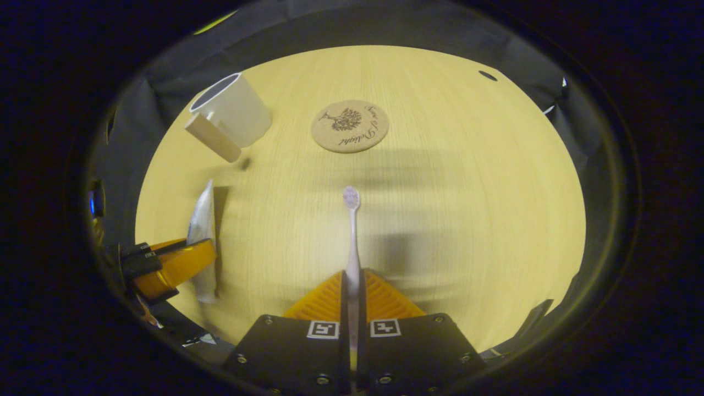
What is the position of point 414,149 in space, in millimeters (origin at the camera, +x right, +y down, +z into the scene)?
(64, -63, 169)

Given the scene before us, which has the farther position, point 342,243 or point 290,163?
point 290,163

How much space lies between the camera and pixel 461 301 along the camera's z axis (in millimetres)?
122

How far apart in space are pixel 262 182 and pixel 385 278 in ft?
0.543

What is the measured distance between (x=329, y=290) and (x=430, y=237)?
0.098 meters

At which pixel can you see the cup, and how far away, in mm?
(232, 109), 126 mm

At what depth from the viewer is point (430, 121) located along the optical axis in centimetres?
17.9

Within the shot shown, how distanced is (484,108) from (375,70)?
0.199m

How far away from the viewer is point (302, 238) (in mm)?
153

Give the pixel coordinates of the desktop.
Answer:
[467,192]

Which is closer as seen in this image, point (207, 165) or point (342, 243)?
point (342, 243)

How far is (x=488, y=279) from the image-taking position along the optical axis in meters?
0.124

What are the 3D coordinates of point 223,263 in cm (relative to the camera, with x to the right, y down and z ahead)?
(-15.1, 8.0, 15.2)

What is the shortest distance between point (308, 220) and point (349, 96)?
0.628ft

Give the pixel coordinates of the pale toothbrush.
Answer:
[352,236]

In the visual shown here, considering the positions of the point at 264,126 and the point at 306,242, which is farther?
the point at 264,126

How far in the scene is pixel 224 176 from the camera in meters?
0.184

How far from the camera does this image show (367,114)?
0.181m

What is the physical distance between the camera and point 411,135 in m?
0.174

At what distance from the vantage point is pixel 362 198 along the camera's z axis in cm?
15.9

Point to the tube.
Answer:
(202, 231)

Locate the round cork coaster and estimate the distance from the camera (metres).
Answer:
[350, 125], 0.176 metres
